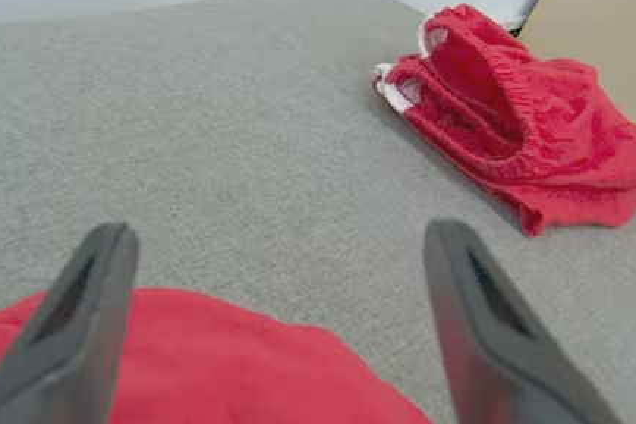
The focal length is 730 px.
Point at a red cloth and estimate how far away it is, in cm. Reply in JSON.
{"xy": [515, 113], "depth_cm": 35.9}
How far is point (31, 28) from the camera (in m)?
0.404
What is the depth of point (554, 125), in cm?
36.7
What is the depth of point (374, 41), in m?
0.505
